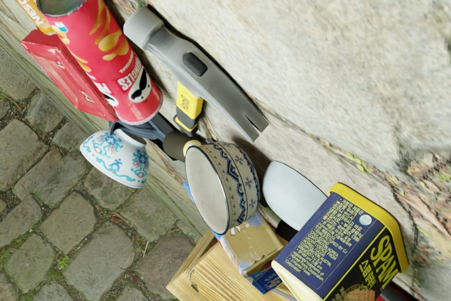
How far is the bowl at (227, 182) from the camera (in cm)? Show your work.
Edges: (222, 141), (222, 234)
True size ≈ 11.5 cm
Size in the image = 234 - 141 = 93 px
Focal length ≈ 580 px
Distance = focal length * true size / size in the image = 580 * 11.5 / 93 = 71.7 cm
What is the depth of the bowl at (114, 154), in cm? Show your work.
Edges: (81, 142), (146, 178)
True size ≈ 14.3 cm
Size in the image = sqrt((146 - 81)^2 + (178 - 142)^2) = 74 px
Distance = focal length * true size / size in the image = 580 * 14.3 / 74 = 112.1 cm
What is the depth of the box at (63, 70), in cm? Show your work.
Edges: (34, 29), (112, 121)
True size ≈ 18.2 cm
Size in the image = sqrt((112 - 34)^2 + (121 - 29)^2) = 121 px
Distance = focal length * true size / size in the image = 580 * 18.2 / 121 = 87.2 cm
